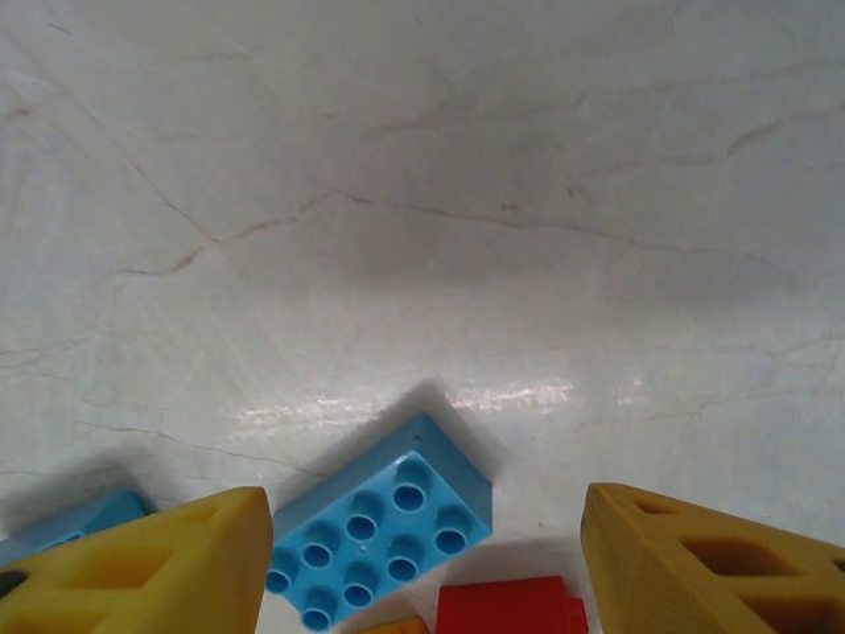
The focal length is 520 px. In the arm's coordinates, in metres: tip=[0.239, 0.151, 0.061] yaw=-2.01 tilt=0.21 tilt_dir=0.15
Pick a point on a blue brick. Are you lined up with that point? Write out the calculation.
Blue brick: pixel (409, 505)
Going straight down, the gripper lands at: (445, 396)
Offset right in the image ~ -0.007 m
Offset up in the image ~ -0.020 m
Image right, in the arm's axes = (cos(yaw), sin(yaw)) = (cos(-2.01), sin(-2.01)) = (-0.425, -0.905)
Image up, in the arm's axes = (-sin(yaw), cos(yaw)) = (0.905, -0.425)
Move = offset right * image right + offset up * image up = -0.007 * (-0.425, -0.905) + (-0.020) * (0.905, -0.425) = (-0.015, 0.015) m
New position = tip + move = (0.239, 0.151) + (-0.015, 0.015) = (0.224, 0.166) m
Length of the move = sqrt((-0.015)**2 + 0.015**2) = 0.021 m
Lined up (within 0.02 m)? 0.021 >= 0.02, so no
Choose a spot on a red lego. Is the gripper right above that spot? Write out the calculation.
Red lego: pixel (526, 606)
Going straight down, the gripper lands at: (445, 396)
Offset right in the image ~ 0.024 m
Offset up in the image ~ -0.063 m
Image right, in the arm's axes = (cos(yaw), sin(yaw)) = (cos(-2.01), sin(-2.01)) = (-0.425, -0.905)
Image up, in the arm's axes = (-sin(yaw), cos(yaw)) = (0.905, -0.425)
Move = offset right * image right + offset up * image up = 0.024 * (-0.425, -0.905) + (-0.063) * (0.905, -0.425) = (-0.067, 0.005) m
New position = tip + move = (0.239, 0.151) + (-0.067, 0.005) = (0.172, 0.156) m
Length of the move = sqrt((-0.067)**2 + 0.005**2) = 0.067 m
Lined up (within 0.02 m)? 0.067 >= 0.02, so no
